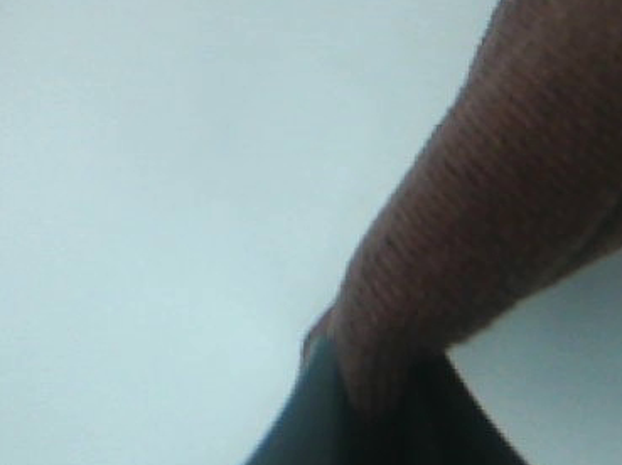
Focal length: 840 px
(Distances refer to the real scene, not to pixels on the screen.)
How far is the spot at pixel 112,110 located from the spot at pixel 386,42?
0.105 m
I'd like the distance from the camera to the spot at pixel 112,110.
0.307 m
From the camera's viewpoint, is the spot at pixel 386,42 closer in than the spot at pixel 140,327? Write 1 for yes and 0 for no.
1
Does the spot at pixel 203,68 lie beyond 0.56 m of the camera? Write 1 for yes and 0 for no.
0
Quick check: how far is the spot at pixel 203,68 from the spot at pixel 353,46?
0.055 m
i need the depth for the spot at pixel 193,196
0.298 m
